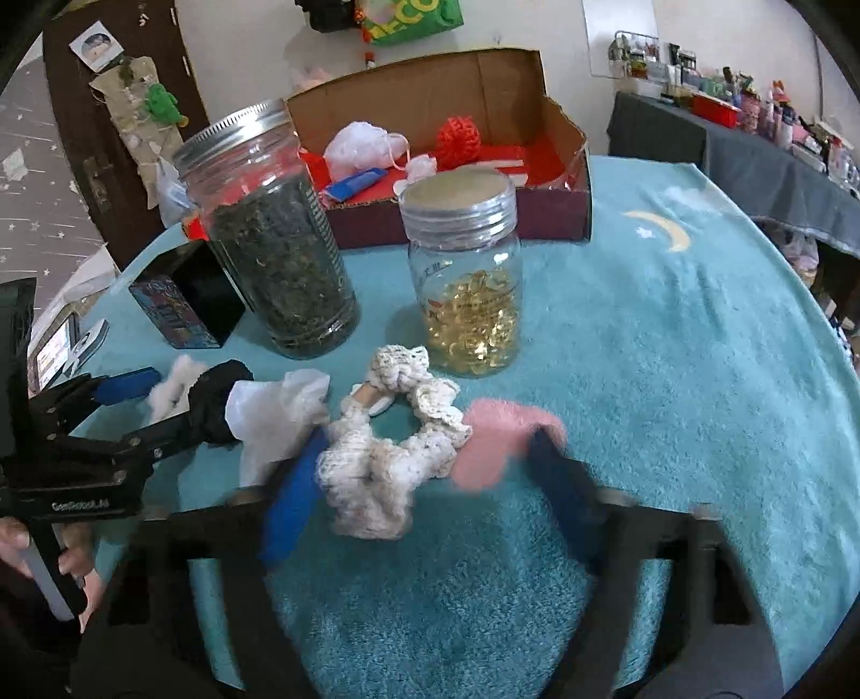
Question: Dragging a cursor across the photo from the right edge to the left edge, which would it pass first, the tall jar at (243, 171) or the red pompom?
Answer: The red pompom

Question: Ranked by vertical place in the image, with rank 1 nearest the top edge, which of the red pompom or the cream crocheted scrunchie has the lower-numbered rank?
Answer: The red pompom

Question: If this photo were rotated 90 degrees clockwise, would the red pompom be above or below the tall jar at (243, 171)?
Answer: Below

